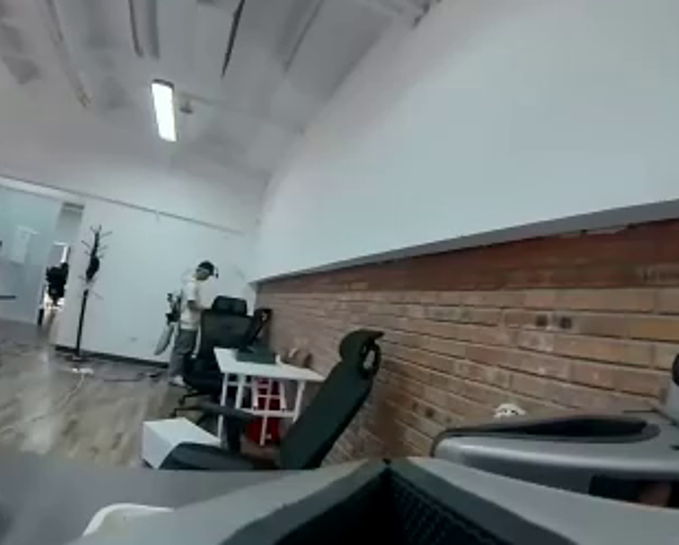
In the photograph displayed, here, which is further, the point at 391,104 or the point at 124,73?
the point at 124,73

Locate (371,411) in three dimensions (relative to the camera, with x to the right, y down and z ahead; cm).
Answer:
(13.8, 63.3, 143.5)

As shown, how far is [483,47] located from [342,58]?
1814mm

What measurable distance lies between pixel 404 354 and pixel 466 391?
36.9cm

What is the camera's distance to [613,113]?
569mm

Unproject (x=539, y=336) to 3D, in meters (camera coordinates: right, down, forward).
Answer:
(0.530, 0.168, 0.784)

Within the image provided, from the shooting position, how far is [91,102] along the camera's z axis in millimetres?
4030

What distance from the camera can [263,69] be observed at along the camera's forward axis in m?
2.874

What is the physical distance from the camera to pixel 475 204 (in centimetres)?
93.7

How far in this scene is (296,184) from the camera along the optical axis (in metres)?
3.227

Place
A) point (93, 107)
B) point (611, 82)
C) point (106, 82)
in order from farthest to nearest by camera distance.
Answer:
point (93, 107)
point (106, 82)
point (611, 82)

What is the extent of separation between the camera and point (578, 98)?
2.171 feet

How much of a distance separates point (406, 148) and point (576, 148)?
83.0cm

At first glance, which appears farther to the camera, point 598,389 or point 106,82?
point 106,82

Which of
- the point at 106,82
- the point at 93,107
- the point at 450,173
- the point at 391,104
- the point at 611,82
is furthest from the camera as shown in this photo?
the point at 93,107

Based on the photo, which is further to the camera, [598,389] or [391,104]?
[391,104]

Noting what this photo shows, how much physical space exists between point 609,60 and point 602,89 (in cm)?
8.7

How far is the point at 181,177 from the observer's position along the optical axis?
4.686 metres

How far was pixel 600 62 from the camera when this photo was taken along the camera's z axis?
60.8 cm

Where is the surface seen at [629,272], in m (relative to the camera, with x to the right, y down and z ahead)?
(0.652, -0.010, 0.594)

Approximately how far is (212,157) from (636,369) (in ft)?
17.684

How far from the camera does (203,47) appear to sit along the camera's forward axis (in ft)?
6.986

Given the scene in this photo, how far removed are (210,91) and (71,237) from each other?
9.229ft
